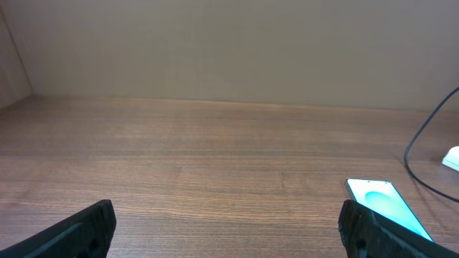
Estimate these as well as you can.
The phone, left of the hand or right of it?
=> Right.
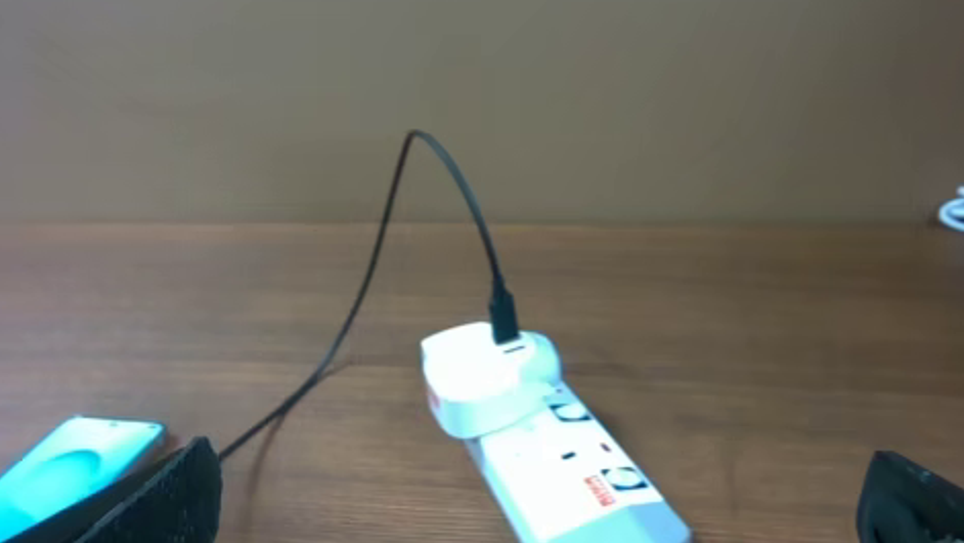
The phone, left of the hand or right of it?
=> Left.
